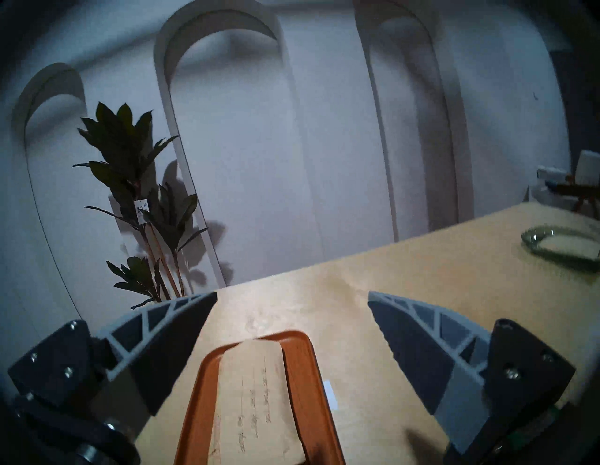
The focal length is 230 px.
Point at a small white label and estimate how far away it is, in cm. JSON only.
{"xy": [332, 401], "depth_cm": 24.0}
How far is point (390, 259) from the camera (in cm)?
52.6
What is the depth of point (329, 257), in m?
1.615
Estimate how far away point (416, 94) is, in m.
1.624
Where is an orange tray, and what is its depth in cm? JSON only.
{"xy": [313, 418], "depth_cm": 22.1}
